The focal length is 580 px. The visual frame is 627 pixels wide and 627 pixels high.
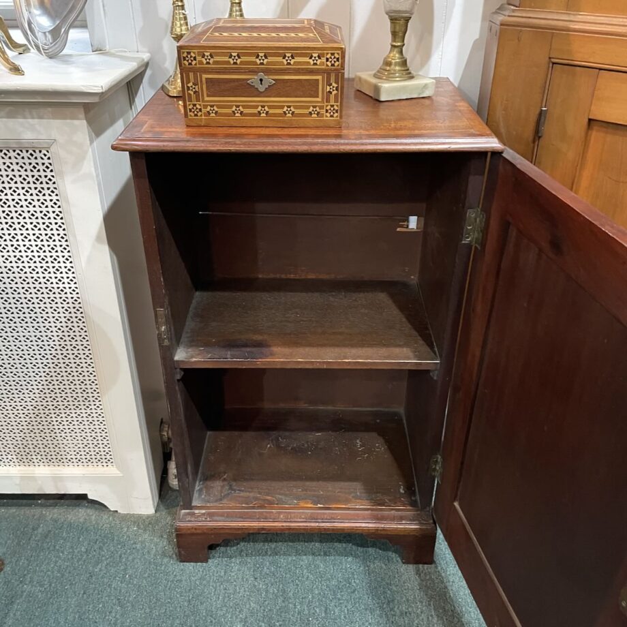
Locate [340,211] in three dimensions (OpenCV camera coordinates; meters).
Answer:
(0.06, -0.23, 1.29)

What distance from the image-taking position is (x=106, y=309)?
1213mm

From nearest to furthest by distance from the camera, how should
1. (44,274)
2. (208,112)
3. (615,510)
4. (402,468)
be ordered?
(615,510) < (208,112) < (44,274) < (402,468)

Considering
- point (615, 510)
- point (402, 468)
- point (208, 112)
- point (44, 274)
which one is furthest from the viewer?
point (402, 468)

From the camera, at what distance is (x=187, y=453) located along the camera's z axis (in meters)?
1.25

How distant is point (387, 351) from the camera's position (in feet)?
3.72

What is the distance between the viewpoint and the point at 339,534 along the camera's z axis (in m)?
1.44

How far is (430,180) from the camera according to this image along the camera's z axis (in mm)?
1241

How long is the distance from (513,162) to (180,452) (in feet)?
2.82

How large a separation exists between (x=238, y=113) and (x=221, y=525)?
883 millimetres

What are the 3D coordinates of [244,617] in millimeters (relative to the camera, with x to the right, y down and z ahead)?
(-150, 657, 1249)

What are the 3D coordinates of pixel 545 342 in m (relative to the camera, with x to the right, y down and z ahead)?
(0.33, 0.04, 0.81)

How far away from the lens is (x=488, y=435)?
1.01m

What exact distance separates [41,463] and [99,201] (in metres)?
0.73

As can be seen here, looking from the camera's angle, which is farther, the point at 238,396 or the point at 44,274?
the point at 238,396

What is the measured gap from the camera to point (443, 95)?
1.11 metres

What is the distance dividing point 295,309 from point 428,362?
31 centimetres

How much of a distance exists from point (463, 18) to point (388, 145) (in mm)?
498

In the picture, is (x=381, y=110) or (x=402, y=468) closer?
(x=381, y=110)

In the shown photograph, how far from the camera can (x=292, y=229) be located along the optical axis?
1320mm

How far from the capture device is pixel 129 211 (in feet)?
4.17

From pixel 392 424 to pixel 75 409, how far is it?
80 cm
